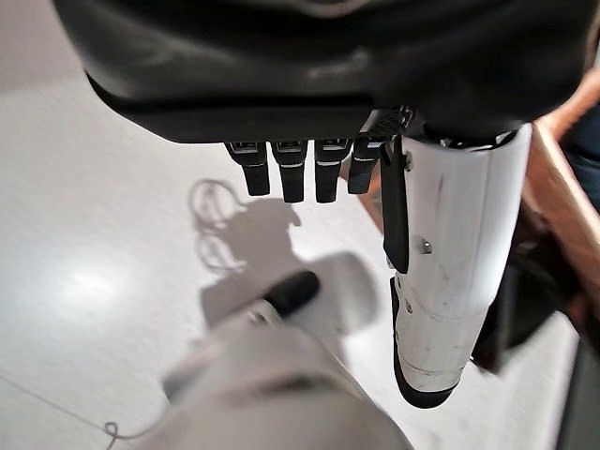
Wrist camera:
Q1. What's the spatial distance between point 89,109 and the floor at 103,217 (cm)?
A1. 22.1 centimetres

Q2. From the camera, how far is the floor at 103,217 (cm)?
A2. 57.1 centimetres

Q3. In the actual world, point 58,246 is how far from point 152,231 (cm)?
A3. 16.5 centimetres

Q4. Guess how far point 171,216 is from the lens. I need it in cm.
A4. 58.4 centimetres

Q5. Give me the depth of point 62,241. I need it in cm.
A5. 55.7 centimetres

